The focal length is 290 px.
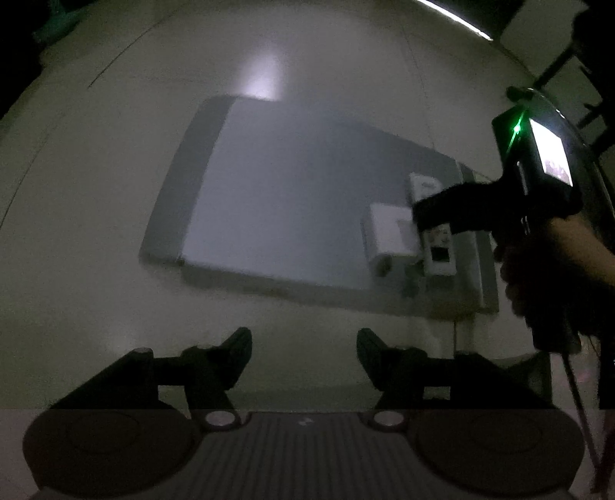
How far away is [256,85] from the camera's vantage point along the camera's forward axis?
0.354 metres

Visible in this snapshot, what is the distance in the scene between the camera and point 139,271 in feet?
0.796

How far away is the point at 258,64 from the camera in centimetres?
37.5

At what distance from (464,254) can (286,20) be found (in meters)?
0.597

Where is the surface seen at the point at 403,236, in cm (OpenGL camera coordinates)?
(9.9, 2.9, -27.9)

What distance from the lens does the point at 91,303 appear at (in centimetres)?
22.0

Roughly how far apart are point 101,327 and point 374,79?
549 mm

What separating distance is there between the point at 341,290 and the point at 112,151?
1.059ft

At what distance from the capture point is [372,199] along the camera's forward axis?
1.037 feet

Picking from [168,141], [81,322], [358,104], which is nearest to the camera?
[81,322]

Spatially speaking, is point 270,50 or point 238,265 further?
point 270,50

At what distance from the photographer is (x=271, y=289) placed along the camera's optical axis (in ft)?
0.874

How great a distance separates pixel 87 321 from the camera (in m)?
0.214

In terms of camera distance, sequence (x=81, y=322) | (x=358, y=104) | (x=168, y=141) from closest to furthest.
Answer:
(x=81, y=322)
(x=168, y=141)
(x=358, y=104)

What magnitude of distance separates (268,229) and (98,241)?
0.602 ft

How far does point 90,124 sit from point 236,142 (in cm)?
23.2

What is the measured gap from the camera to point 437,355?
28.3 centimetres

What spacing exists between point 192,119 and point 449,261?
13.71 inches

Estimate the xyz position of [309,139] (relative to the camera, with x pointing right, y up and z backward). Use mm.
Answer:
(4, 153, -327)

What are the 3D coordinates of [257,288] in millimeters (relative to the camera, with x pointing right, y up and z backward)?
(-46, -22, -264)

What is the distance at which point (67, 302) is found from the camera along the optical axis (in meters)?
0.213

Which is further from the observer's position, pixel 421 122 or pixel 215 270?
pixel 421 122

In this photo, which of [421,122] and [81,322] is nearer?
[81,322]
